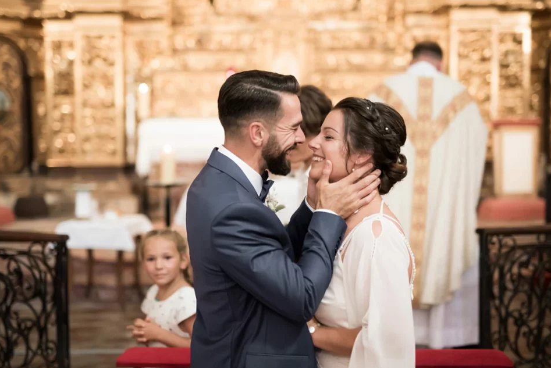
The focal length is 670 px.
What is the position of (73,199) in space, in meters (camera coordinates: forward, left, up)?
(10.34, 3.14, -0.23)

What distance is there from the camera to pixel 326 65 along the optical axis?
1068 centimetres

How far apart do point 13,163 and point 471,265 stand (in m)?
8.68

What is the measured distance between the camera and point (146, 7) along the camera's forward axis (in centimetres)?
1088

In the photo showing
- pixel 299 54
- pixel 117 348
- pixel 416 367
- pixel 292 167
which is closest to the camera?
pixel 416 367

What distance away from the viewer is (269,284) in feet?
6.23

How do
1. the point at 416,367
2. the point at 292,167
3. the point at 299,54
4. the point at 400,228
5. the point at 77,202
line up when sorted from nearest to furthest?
the point at 400,228 < the point at 416,367 < the point at 292,167 < the point at 77,202 < the point at 299,54

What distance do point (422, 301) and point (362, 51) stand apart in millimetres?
6807

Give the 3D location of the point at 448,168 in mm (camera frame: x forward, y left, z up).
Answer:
(4650, -1212, 106)

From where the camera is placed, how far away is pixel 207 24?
11016 millimetres

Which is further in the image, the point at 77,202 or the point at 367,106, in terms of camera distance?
the point at 77,202

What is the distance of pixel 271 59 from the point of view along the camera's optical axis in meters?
10.5

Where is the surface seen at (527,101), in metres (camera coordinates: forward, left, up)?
(10.34, -3.91, 1.28)

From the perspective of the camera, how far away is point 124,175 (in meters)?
10.5

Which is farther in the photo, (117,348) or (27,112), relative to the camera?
(27,112)

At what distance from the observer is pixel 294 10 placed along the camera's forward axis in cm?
1059

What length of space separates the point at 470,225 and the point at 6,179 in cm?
823

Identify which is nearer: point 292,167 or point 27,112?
point 292,167

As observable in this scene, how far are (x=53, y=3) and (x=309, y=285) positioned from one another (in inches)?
390

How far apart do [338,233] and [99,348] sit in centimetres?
365

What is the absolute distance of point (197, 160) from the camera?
30.0ft

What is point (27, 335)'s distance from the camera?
4185 millimetres

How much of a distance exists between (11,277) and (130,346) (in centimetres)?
260
